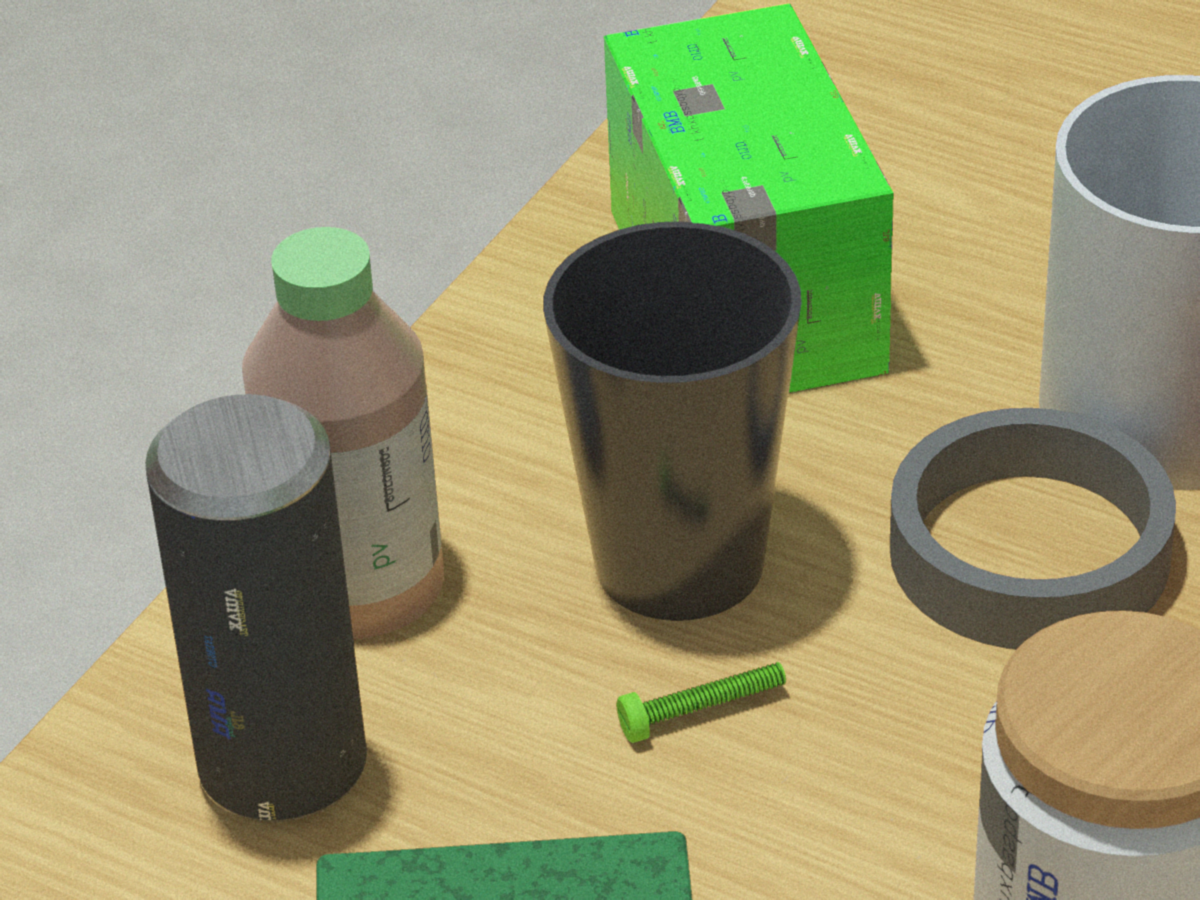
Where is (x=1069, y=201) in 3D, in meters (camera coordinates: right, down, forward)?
(0.152, -0.081, 1.056)

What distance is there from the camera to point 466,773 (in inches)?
39.94

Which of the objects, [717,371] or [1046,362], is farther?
[1046,362]

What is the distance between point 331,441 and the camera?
1006 millimetres

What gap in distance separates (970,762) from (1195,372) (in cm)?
15.7

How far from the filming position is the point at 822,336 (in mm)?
1133

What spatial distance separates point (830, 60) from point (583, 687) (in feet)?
1.186

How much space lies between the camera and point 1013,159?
124.6 cm

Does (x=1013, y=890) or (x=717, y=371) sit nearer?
(x=1013, y=890)

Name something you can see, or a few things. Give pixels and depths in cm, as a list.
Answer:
- bottle (363,417): 100.2 cm

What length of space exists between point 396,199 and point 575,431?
1.455m

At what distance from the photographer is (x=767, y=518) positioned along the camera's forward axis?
1.055 meters

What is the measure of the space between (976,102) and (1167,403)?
0.775 feet

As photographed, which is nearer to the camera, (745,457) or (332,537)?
(332,537)

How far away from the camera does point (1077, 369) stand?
1090mm

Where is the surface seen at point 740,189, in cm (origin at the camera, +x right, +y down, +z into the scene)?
(4.8, -8.8, 110.3)

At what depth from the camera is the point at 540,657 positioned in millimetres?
1052

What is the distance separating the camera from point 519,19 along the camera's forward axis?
2.636m
